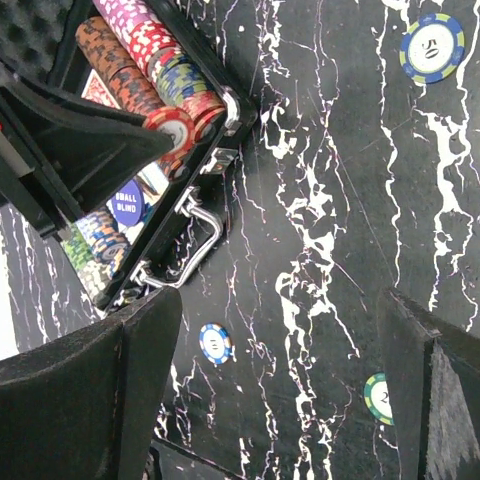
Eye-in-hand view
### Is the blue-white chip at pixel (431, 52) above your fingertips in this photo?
yes

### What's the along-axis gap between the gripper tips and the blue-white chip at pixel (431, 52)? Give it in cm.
17.4

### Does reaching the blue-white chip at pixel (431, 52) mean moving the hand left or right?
right

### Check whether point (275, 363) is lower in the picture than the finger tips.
yes

